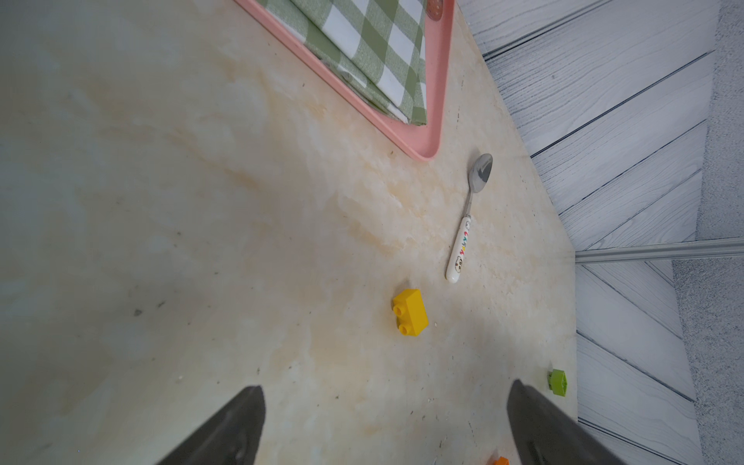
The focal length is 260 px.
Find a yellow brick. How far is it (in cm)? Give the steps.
Position in the image: (411, 312)
Endpoints: (397, 316), (425, 308)
Apparent size = sqrt((425 - 397)^2 + (316 - 308)^2) = 29 px
Real size ≈ 2.5 cm
Distance = focal length * real size / apparent size = 260 * 2.5 / 29 = 22.4 cm
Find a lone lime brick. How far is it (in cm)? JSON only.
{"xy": [558, 382], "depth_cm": 49.3}
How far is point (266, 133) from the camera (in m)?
0.155
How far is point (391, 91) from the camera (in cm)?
21.1
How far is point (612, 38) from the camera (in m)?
0.393
